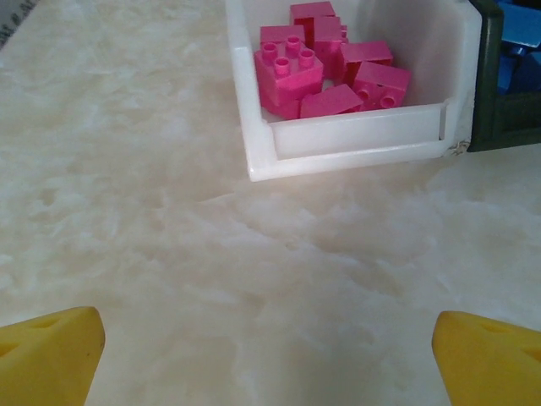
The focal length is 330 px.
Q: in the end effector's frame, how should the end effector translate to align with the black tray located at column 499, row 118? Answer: The move is 0.119 metres to the right and 0.038 metres up.
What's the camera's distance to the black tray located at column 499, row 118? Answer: Approximately 0.169 metres.
